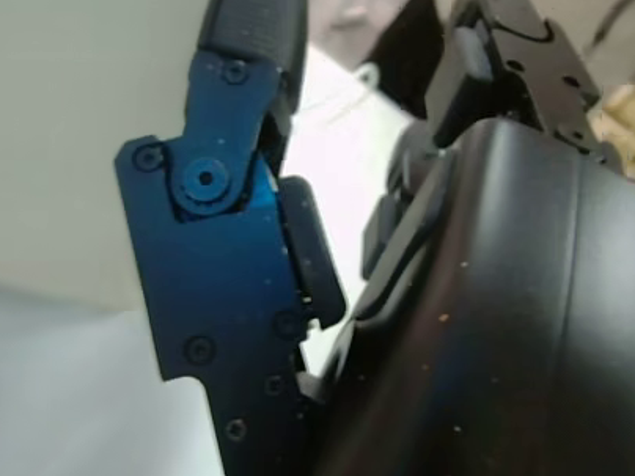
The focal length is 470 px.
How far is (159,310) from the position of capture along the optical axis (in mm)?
70

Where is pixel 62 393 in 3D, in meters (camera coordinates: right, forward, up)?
(-0.097, 0.184, -0.059)

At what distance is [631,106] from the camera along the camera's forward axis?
2.81 meters

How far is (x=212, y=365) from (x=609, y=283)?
5.6cm

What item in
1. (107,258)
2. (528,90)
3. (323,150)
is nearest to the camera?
(528,90)

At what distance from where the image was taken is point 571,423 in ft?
0.17

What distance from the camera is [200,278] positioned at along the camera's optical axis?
7.1 centimetres

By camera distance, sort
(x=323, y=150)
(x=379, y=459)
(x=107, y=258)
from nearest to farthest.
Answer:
(x=379, y=459), (x=107, y=258), (x=323, y=150)

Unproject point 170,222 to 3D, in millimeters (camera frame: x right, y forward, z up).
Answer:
(-22, 71, 2)

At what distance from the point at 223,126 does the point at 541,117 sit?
2.20 inches

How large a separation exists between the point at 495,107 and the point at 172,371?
3.08 inches

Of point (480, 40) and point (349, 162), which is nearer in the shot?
point (480, 40)

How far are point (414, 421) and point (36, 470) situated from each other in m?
0.17

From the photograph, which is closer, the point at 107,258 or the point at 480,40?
the point at 480,40

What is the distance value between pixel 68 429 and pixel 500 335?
0.18 meters

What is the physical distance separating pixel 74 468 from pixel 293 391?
0.476ft

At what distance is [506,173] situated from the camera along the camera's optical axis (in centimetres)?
6.7

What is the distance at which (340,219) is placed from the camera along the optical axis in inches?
12.55

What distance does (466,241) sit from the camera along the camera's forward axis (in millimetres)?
62

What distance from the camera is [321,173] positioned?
1.131 ft

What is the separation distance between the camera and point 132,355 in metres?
0.20

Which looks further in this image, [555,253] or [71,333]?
[71,333]

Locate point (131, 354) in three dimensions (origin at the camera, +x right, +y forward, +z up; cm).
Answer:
(-7.9, 20.5, -4.9)
